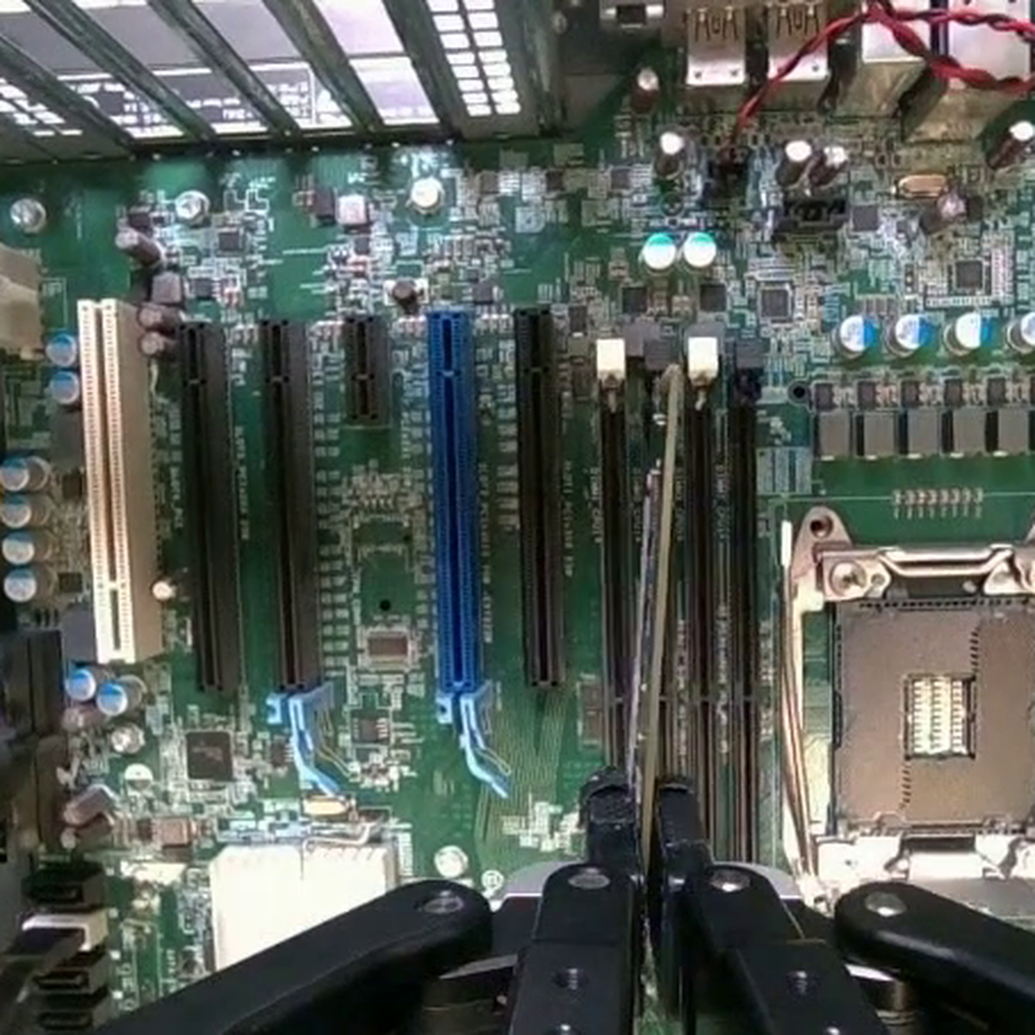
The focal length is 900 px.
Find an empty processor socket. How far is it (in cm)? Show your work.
Pixel: (944, 710)
Edge pixels: (939, 602), (939, 830)
Apparent size = 830 - 602 = 228 px
Physical size ≈ 5.6 cm
Depth = focal length · physical size / apparent size = 900 · 5.6 / 228 = 22.1 cm
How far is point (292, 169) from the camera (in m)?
0.219
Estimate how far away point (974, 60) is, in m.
0.182
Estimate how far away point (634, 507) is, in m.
0.218
